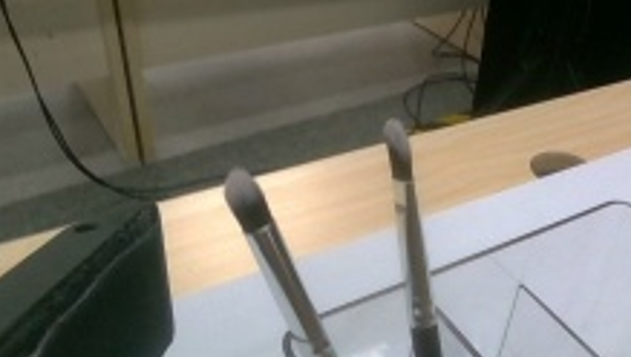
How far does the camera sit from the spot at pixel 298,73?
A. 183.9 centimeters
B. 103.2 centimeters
A. 183.9 centimeters

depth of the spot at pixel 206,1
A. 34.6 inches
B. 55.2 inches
B. 55.2 inches

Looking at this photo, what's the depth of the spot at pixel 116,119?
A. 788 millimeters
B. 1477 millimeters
B. 1477 millimeters

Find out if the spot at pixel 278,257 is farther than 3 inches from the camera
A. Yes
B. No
A. Yes

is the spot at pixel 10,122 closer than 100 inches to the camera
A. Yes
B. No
A. Yes

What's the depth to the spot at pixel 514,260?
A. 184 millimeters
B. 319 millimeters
A. 184 millimeters

